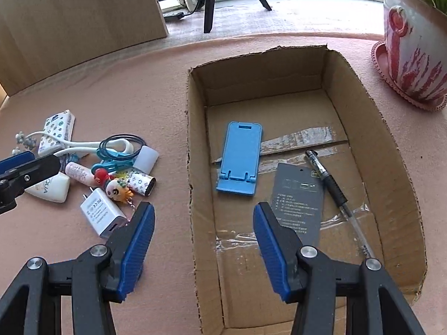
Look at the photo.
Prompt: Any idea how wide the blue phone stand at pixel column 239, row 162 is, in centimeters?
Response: About 3.7 centimeters.

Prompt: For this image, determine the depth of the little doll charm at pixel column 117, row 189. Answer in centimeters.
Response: About 22.7 centimeters.

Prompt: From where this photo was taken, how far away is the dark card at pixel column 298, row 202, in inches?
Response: About 7.6 inches.

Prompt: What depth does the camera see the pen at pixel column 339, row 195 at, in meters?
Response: About 0.178 meters.

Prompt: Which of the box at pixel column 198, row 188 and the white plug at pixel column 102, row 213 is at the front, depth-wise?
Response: The box.

